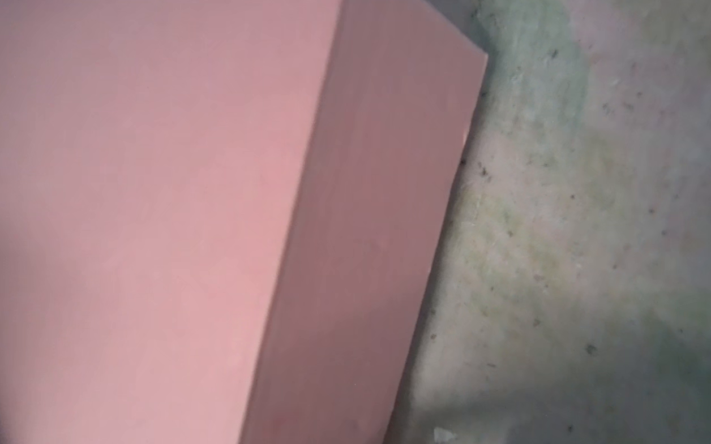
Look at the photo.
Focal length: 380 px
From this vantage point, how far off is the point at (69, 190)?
about 10.6 cm
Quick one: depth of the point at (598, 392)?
about 8.4 cm
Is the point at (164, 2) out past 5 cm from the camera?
yes
